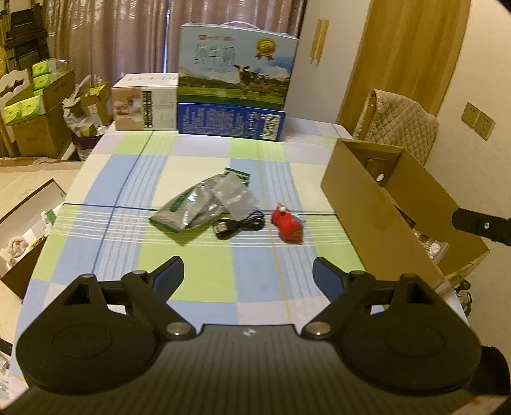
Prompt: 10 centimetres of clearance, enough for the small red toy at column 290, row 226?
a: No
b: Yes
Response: b

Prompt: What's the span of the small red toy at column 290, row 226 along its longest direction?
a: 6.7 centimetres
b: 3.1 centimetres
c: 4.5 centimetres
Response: a

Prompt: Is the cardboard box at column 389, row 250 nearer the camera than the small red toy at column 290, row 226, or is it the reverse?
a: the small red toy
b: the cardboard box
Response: b

